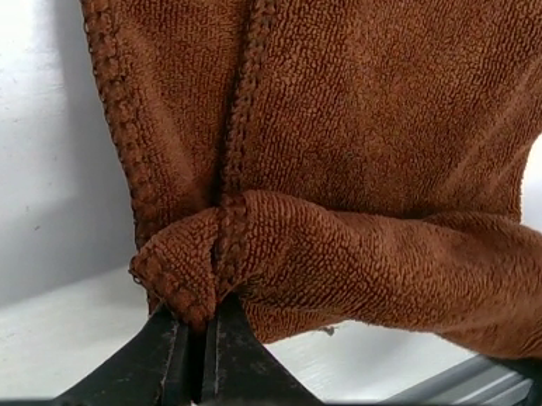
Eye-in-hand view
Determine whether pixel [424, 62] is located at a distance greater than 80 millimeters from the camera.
yep
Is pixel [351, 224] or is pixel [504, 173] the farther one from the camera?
pixel [504, 173]
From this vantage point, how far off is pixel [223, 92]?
141 millimeters
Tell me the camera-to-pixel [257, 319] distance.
151 millimeters
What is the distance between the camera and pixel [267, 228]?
130 millimeters
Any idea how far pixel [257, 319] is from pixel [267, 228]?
34 millimeters
